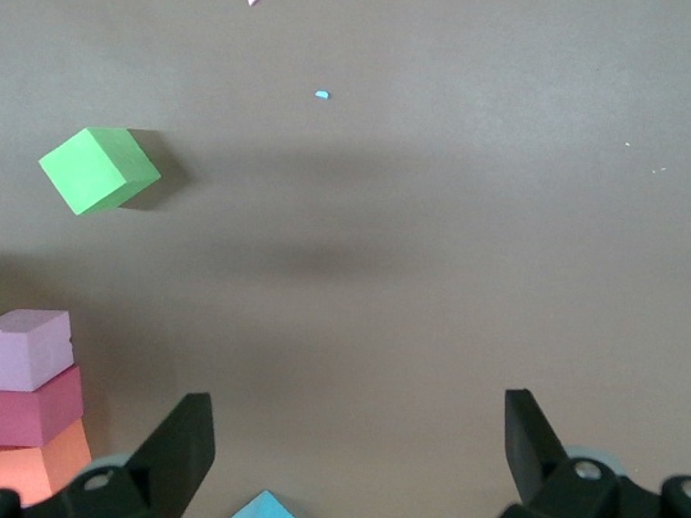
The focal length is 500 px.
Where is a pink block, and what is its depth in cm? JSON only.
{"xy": [26, 349], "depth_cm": 47.5}
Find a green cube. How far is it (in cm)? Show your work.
Location: (100, 168)
Opposite edges: (62, 194), (136, 143)
Size in the image = √((136 - 62)² + (194 - 143)²) = 90 px
Physical size ≈ 8.0 cm
Distance = focal length · physical size / size in the image = 500 · 8.0 / 90 = 44.4 cm
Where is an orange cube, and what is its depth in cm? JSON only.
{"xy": [35, 471], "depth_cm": 49.4}
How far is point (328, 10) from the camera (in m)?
0.458
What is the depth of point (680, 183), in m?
0.460
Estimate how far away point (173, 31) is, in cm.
47.3
